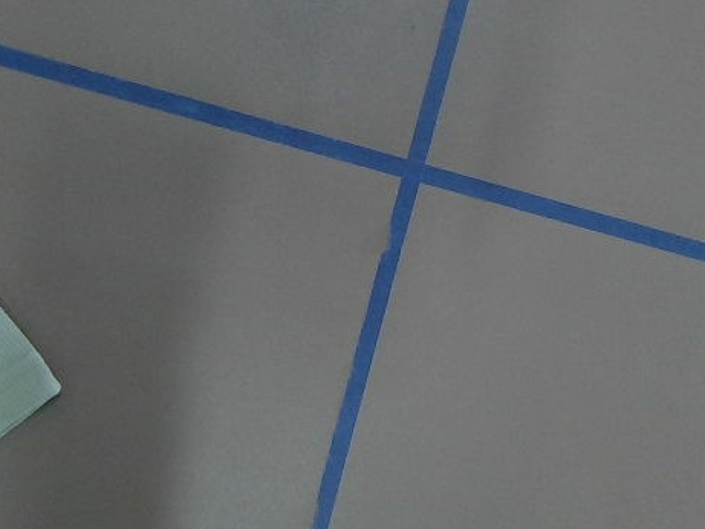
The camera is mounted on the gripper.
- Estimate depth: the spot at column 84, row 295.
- around 14.0 inches
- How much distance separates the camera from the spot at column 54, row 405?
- around 14.0 inches
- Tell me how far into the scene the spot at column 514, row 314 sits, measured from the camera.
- around 15.0 inches
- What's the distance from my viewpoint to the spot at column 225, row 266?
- around 14.3 inches
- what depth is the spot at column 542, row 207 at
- around 15.0 inches
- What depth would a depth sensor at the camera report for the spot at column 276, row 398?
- around 14.4 inches
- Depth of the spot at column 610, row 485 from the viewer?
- around 15.2 inches
